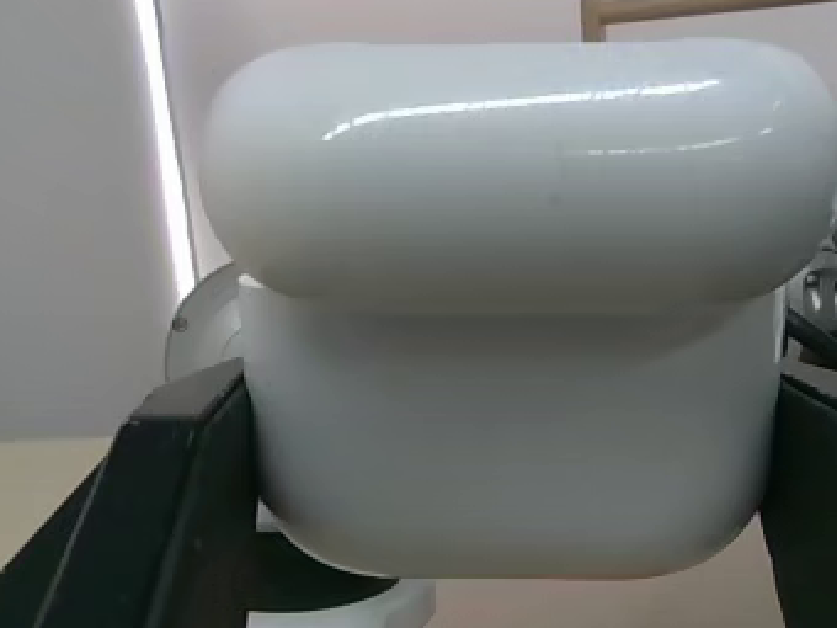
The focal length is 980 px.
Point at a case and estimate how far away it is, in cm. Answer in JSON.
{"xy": [510, 385], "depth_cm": 8.8}
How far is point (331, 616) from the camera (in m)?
0.207
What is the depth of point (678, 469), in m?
0.089
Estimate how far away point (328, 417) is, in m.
0.090
